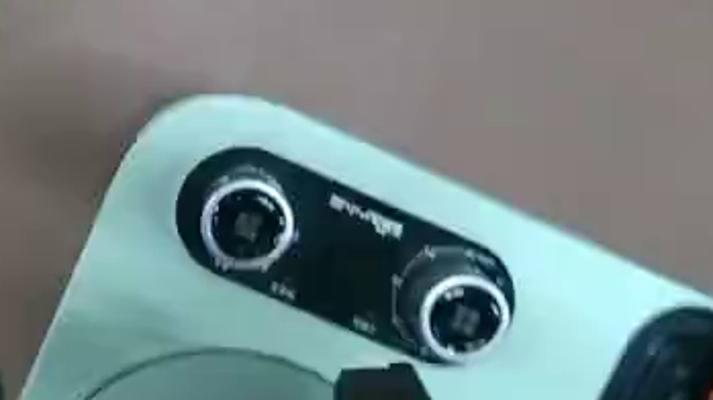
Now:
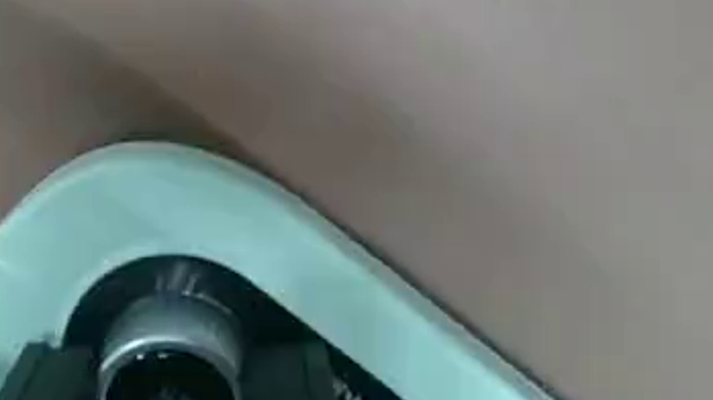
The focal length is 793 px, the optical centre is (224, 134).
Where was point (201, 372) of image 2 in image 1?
[262, 202]
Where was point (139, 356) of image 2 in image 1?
[227, 198]
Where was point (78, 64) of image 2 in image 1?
[139, 73]
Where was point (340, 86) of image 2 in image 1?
[303, 47]
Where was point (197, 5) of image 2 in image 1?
[204, 18]
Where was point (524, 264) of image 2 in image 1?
[448, 130]
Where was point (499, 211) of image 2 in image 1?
[423, 100]
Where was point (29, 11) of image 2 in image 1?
[102, 48]
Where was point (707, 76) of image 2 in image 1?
out of view
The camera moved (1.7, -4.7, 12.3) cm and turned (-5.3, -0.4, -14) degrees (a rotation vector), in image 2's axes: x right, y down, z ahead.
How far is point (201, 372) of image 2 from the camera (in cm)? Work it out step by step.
Match in image 1: (262, 202)
Lens distortion: small
Corrected for the turn = (262, 202) rotated by (5.3, 0.4, 14) degrees = (259, 137)
Disparity in y = 137 - 372 = -235 px
Pixels from centre = 137 - 134 = 3 px
Depth = (focal length × move down - pixels from centre × move ahead) / disparity = (793 × (-4.7) - 3 × 12.3) / (-235) = (-3727.1 - 36.9) / (-235) = -3764 / (-235) = 16.0 cm
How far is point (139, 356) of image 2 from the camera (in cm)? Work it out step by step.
Match in image 1: (227, 198)
Lens distortion: small
Corrected for the turn = (227, 198) rotated by (5.3, 0.4, 14) degrees = (226, 125)
Disparity in y = 125 - 356 = -231 px
Pixels from centre = 125 - 134 = -9 px
Depth = (focal length × move down - pixels from centre × move ahead) / disparity = (793 × (-4.7) - (-9) × 12.3) / (-231) = (-3727.1 - (-110.7)) / (-231) = -3616.4 / (-231) = 15.7 cm
